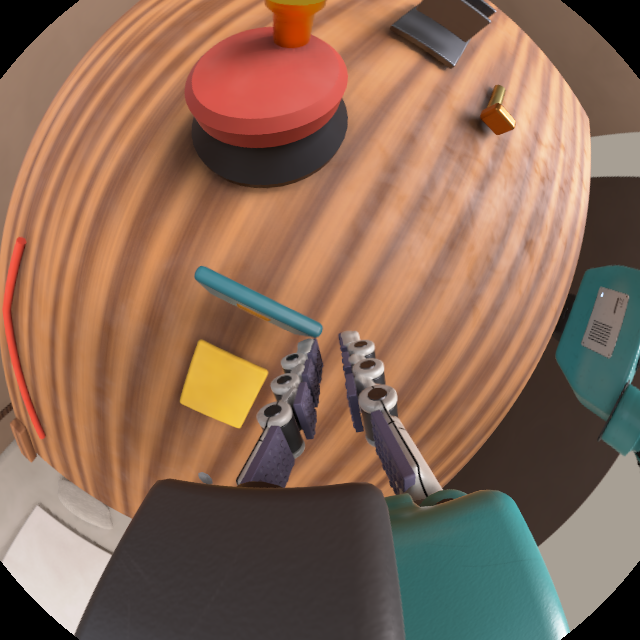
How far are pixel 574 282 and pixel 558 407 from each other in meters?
1.037

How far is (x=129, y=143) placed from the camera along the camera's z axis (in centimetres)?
15.1

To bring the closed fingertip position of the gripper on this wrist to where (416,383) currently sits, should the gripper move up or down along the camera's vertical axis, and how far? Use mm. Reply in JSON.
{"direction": "down", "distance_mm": 54}

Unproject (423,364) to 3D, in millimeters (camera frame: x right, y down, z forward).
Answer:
(127, 55, 274)

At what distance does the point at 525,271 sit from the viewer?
10.40 inches

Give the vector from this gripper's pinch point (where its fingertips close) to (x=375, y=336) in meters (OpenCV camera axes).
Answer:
(0.053, -0.009, 0.106)

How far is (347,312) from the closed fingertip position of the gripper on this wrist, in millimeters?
102

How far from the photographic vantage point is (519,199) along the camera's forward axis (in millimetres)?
231

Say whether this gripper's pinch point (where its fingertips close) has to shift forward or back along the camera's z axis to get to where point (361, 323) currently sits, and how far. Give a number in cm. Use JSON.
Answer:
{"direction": "forward", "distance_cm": 9.9}

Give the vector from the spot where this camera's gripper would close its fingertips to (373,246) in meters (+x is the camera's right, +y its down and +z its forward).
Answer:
(0.046, -0.098, 0.078)

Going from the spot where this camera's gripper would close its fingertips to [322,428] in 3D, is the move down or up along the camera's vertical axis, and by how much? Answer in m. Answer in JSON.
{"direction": "down", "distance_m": 0.109}

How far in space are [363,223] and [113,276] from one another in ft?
0.887

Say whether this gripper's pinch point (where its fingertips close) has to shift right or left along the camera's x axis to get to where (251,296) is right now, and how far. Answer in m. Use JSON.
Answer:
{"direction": "left", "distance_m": 0.045}

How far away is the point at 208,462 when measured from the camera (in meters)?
0.274

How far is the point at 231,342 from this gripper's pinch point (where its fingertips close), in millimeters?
128

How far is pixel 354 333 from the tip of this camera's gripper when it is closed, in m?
0.024

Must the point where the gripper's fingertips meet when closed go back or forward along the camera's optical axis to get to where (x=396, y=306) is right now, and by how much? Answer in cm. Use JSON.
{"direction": "forward", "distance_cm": 10.0}

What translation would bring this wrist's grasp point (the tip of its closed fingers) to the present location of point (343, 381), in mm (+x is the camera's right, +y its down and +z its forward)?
(20, 43, 116)

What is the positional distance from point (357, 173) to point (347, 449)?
334 mm

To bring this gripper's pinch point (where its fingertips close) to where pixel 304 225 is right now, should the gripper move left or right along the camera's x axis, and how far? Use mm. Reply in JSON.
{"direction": "left", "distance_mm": 21}
